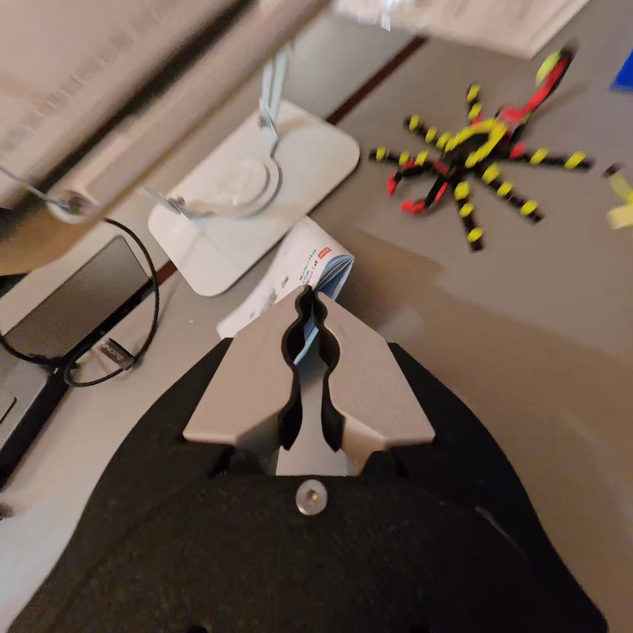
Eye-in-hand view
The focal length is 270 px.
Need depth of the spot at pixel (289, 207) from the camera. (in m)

Somewhere near 0.273m.

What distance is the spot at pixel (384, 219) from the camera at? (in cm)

Its depth is about 24.5cm.

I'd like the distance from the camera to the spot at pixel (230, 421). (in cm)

Roughly 6.8cm from the viewpoint.

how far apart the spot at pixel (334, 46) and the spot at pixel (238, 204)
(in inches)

It's about 10.0in.

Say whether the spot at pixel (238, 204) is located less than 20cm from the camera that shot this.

No

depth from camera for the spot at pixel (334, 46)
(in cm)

The spot at pixel (334, 46) sits about 33.6cm away.

